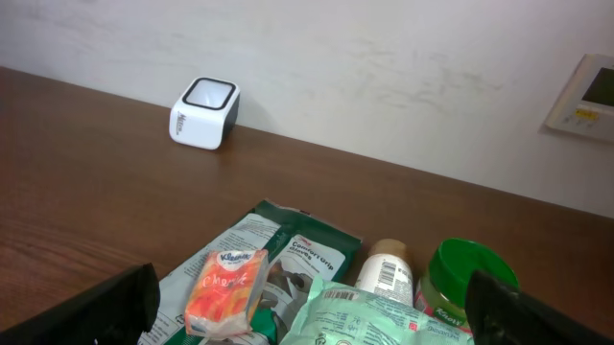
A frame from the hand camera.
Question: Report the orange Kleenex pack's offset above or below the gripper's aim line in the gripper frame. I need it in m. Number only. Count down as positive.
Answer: 0.120

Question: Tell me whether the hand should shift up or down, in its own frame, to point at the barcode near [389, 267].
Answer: down

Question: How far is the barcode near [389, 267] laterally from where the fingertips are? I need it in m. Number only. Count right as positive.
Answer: 0.078

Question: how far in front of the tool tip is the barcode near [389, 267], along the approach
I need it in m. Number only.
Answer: 0.155

